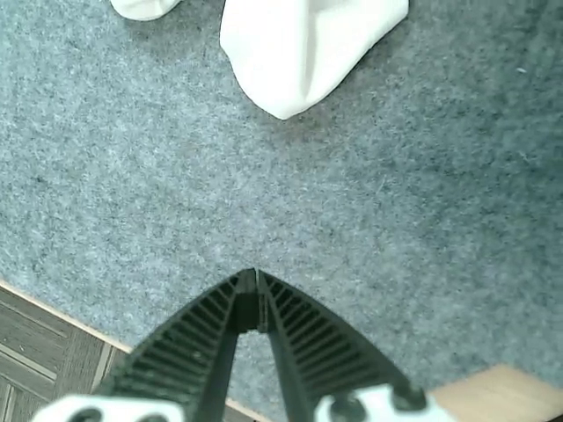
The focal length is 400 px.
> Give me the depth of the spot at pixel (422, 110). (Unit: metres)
0.184
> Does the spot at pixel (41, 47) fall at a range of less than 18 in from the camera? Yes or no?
Yes
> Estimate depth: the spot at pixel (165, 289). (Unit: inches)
9.2
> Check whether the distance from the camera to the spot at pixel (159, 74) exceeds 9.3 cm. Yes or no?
Yes
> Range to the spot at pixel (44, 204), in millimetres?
243
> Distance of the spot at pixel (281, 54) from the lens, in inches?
6.6
